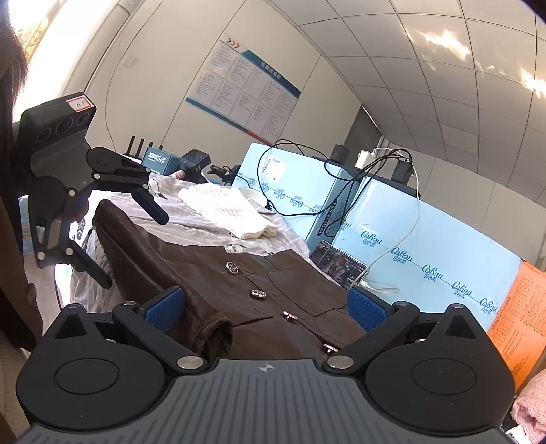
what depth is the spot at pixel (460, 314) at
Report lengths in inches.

2.8 inches

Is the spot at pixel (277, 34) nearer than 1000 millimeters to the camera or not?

no

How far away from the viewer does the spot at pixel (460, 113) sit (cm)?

205.3 centimeters

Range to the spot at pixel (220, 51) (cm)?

186.5 centimeters

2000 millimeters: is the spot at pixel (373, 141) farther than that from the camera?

yes

